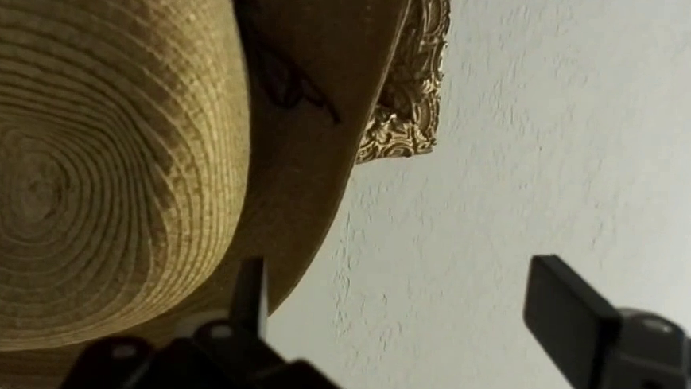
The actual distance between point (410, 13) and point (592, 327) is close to 27.3 centimeters.
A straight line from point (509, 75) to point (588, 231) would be 27.4 centimeters long.
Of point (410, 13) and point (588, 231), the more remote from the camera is point (588, 231).
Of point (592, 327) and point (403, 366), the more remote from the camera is point (403, 366).
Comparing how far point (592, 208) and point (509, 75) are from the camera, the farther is point (592, 208).
